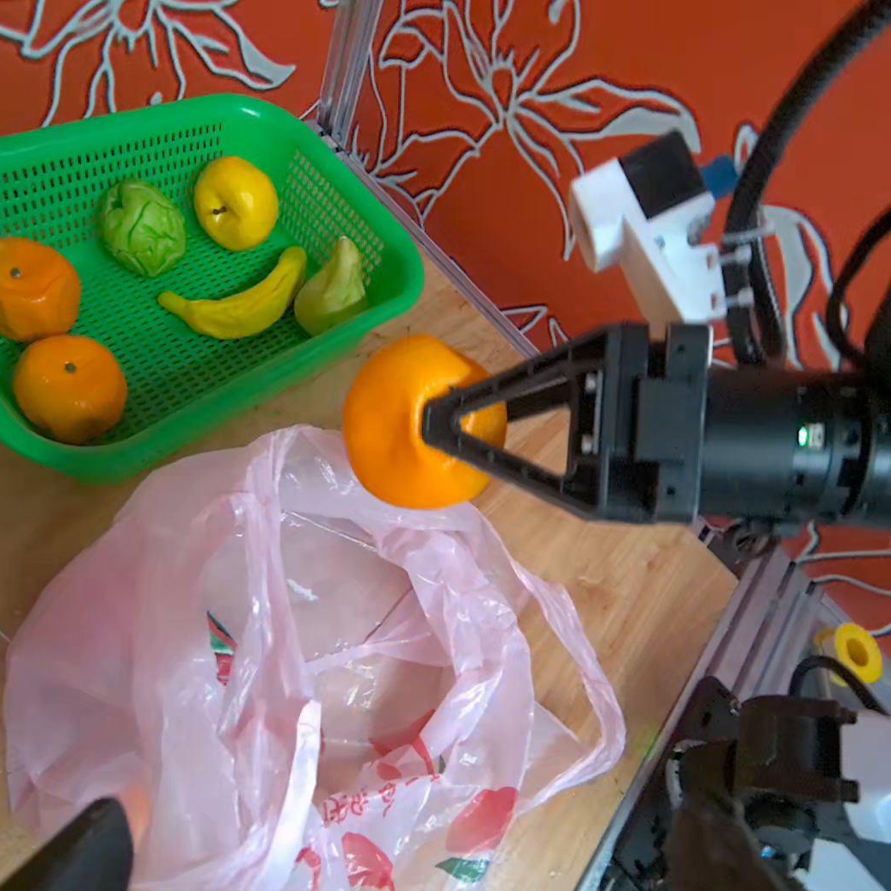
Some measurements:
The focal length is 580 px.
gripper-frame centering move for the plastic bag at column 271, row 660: 4cm to the left / 4cm down
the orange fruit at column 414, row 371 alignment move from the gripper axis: 1cm to the right / 2cm up
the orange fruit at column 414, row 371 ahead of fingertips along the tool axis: 18cm
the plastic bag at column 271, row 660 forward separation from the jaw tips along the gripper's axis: 8cm
